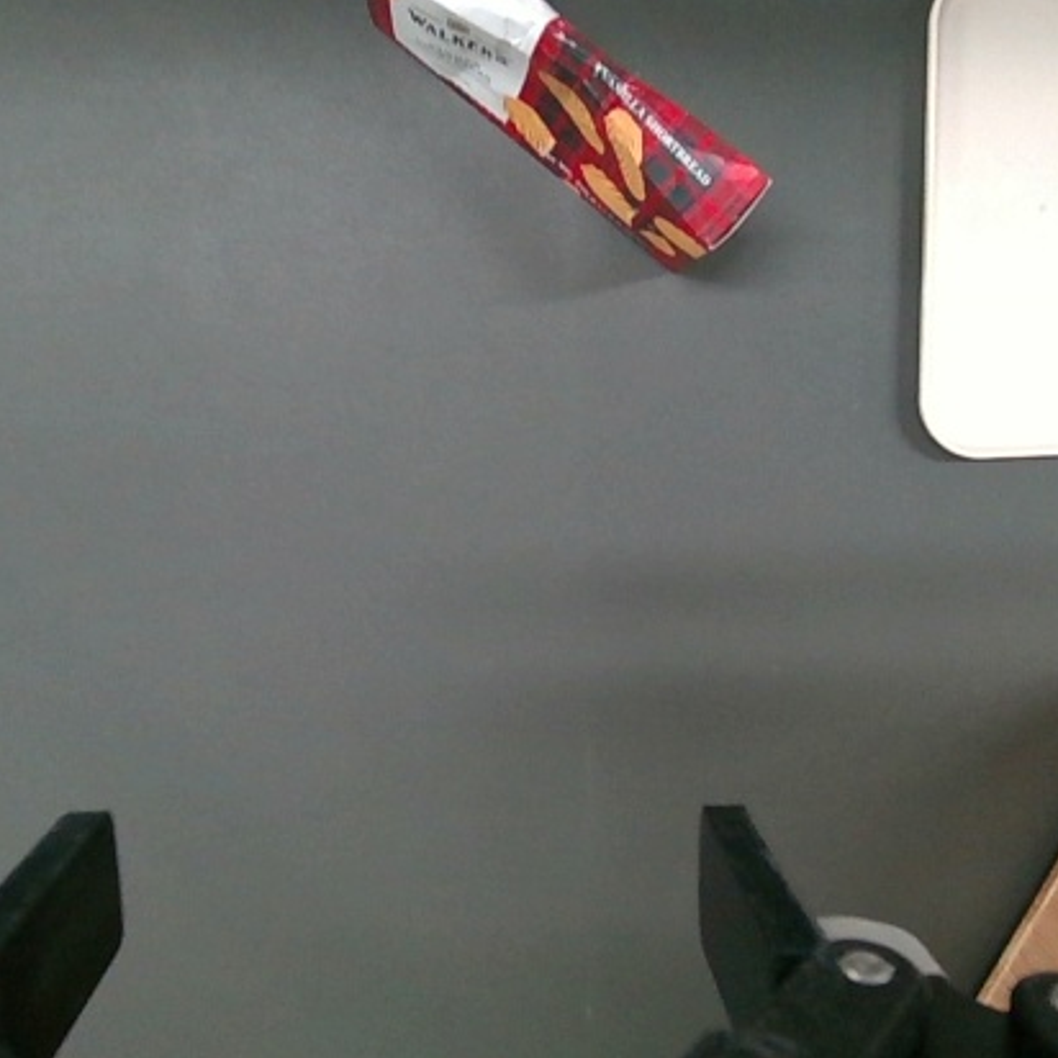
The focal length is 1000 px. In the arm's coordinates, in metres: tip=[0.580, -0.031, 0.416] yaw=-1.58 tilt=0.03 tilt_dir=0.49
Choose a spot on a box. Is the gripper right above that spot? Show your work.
Box: at (558, 73)
Spot straight below the gripper: (461, 492)
Offset right in the picture ~ 0.049 m
Offset up in the picture ~ 0.204 m
Picture right, in the arm's axes = (cos(yaw), sin(yaw)) = (cos(-1.58), sin(-1.58)) = (-0.009, -1.000)
Picture up, in the arm's axes = (-sin(yaw), cos(yaw)) = (1.000, -0.009)
Move = offset right * picture right + offset up * picture up = 0.049 * (-0.009, -1.000) + 0.204 * (1.000, -0.009) = (0.204, -0.051) m
New position = tip + move = (0.580, -0.031) + (0.204, -0.051) = (0.784, -0.082) m
Distance to move = sqrt(0.204**2 + (-0.051)**2) = 0.210 m
Lined up (within 0.02 m)? 0.210 >= 0.02, so no
